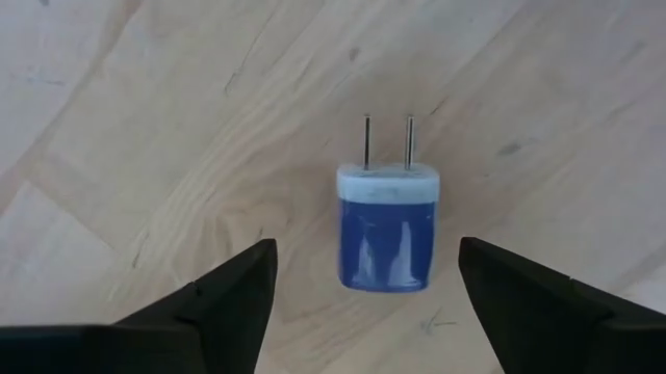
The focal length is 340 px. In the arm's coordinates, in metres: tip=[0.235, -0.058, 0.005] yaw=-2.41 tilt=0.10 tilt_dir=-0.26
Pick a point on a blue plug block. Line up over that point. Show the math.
Blue plug block: at (385, 238)
Where the gripper would land: (367, 249)
Error right in the image ~ 0.005 m
Error up in the image ~ 0.007 m
Image right, in the arm's axes = (cos(yaw), sin(yaw)) = (cos(-2.41), sin(-2.41)) = (-0.744, -0.668)
Image up, in the arm's axes = (-sin(yaw), cos(yaw)) = (0.668, -0.744)
Move = error right * image right + error up * image up = 0.005 * (-0.744, -0.668) + 0.007 * (0.668, -0.744) = (0.001, -0.009) m
New position = tip + move = (0.235, -0.058) + (0.001, -0.009) = (0.236, -0.067) m
Distance to move = sqrt(0.001**2 + (-0.009)**2) = 0.009 m
Lined up before moving (within 0.02 m)? 0.009 < 0.02, so yes
